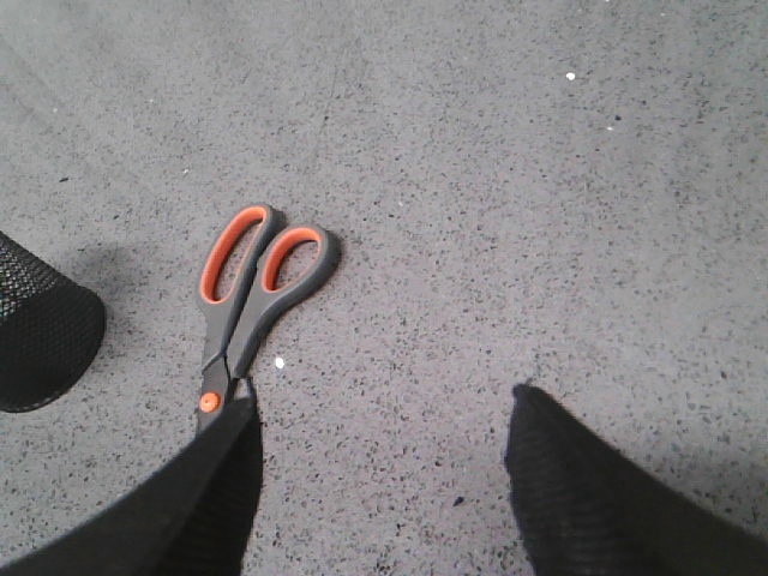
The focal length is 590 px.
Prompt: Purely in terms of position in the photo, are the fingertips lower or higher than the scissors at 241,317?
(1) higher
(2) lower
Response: 2

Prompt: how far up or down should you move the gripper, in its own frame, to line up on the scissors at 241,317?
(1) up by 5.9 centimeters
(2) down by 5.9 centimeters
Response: 2

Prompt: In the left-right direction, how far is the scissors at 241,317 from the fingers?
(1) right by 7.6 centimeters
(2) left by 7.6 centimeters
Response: 2

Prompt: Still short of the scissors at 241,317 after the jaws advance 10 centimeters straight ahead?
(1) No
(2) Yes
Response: 2

